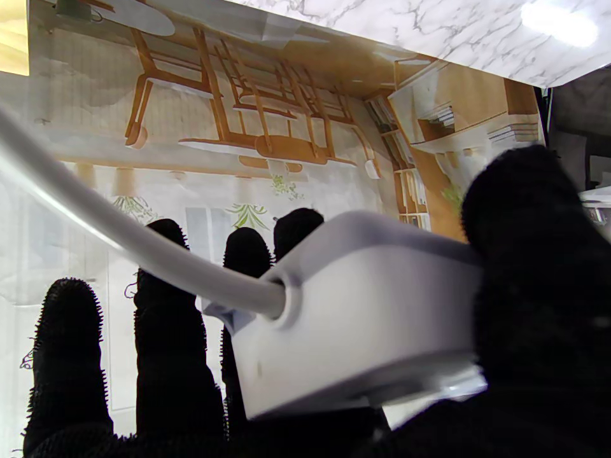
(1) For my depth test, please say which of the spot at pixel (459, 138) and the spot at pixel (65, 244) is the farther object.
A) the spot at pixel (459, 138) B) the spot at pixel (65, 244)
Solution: A
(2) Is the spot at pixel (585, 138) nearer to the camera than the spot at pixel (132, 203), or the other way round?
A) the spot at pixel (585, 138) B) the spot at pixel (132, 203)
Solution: B
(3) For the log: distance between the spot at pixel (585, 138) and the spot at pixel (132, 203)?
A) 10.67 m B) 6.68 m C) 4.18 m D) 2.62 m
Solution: D
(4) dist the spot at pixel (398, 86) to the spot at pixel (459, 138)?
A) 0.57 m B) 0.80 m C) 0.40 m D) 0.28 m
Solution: D
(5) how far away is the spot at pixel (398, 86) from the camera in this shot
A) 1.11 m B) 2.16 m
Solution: A
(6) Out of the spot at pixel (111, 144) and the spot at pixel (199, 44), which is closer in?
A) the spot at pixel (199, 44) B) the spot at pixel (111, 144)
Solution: B
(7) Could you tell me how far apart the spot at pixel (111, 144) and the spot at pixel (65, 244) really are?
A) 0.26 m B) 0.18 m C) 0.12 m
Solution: B
